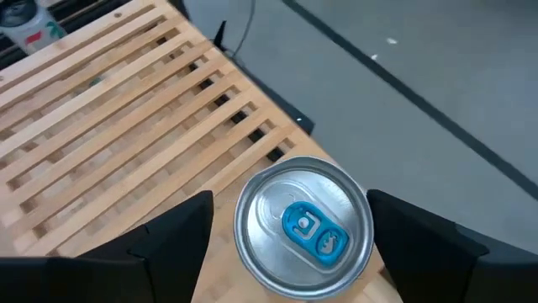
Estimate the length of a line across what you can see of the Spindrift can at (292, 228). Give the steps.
Physical size ≈ 4.8 cm
Edge pixels: (234, 228), (372, 228)
Size in pixels = 372 − 234 = 138 px
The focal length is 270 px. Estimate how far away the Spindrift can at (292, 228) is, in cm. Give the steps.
Distance from the camera = focal length × physical size ÷ size in pixels = 270 × 4.8 ÷ 138 = 9.4 cm
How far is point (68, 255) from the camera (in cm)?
21.8
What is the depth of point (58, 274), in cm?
3.7
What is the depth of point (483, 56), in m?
1.576
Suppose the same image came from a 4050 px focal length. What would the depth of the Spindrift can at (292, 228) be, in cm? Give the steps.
Distance from the camera = focal length × physical size ÷ size in pixels = 4050 × 4.8 ÷ 138 = 140.9 cm
